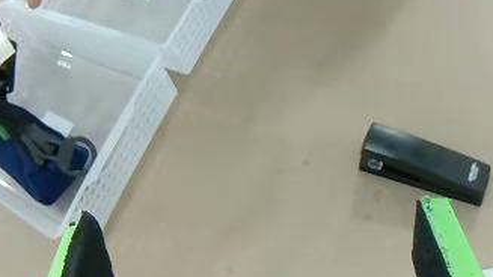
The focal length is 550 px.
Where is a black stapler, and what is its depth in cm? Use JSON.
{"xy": [395, 154], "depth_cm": 45.7}
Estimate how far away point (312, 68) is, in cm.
57.3
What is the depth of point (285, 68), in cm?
58.0
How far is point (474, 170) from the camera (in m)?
0.450
